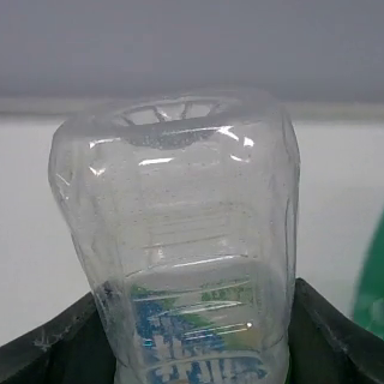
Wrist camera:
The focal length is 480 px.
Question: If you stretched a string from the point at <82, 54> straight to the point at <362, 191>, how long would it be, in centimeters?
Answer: Approximately 43.7 centimeters.

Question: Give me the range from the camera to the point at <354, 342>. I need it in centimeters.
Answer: Approximately 8.8 centimeters.

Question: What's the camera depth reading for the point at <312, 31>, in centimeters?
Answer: Approximately 58.6 centimeters.

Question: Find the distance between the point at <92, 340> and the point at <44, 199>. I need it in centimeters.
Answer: Approximately 57.4 centimeters.

